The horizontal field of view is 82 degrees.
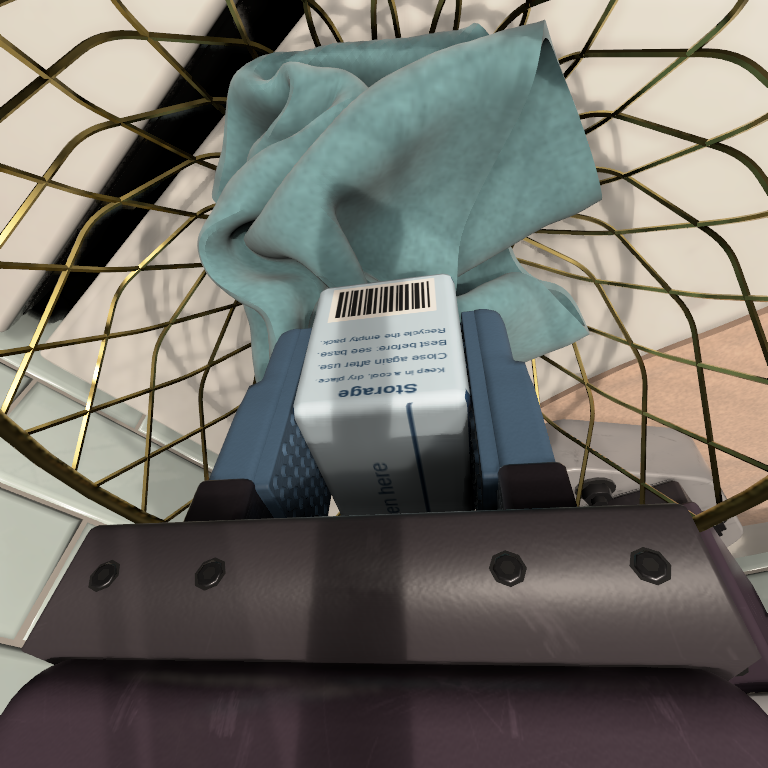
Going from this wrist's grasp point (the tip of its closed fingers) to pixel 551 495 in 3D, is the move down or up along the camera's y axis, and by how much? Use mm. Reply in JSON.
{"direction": "down", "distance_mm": 22}

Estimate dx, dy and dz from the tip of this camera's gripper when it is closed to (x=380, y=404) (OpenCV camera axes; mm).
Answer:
(-4, 9, -38)

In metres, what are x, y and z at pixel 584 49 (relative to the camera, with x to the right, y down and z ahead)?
(0.066, -0.110, 0.144)

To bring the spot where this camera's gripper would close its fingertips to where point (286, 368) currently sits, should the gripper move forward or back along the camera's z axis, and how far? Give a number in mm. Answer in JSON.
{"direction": "back", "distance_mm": 22}

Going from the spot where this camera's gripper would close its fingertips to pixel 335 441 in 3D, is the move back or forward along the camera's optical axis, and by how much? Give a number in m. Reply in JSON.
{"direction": "back", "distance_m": 0.030}

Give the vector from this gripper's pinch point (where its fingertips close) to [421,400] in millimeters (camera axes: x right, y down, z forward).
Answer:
(4, 8, -40)

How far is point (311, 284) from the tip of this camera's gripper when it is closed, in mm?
73

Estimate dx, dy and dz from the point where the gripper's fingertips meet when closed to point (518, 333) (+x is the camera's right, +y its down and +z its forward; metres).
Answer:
(0.055, -0.018, 0.059)

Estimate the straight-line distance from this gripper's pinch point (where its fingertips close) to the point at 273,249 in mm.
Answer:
63

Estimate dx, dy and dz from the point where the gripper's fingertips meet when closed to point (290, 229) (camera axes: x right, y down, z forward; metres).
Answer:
(-0.034, -0.046, 0.010)

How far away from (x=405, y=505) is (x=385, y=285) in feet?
0.202

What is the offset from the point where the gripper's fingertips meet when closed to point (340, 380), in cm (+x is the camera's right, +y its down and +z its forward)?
(-1.3, 0.3, -3.2)

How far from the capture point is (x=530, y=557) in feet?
0.195

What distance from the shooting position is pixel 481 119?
0.457 ft

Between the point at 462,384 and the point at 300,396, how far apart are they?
0.117 ft

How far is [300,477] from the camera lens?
0.334 feet

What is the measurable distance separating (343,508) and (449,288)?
0.068m

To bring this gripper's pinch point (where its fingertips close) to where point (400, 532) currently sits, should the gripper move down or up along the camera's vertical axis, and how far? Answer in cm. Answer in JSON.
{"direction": "down", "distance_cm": 2.6}

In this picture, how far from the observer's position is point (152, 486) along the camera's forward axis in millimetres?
346

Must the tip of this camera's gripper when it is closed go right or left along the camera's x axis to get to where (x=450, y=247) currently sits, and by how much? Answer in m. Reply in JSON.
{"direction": "right", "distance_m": 0.024}
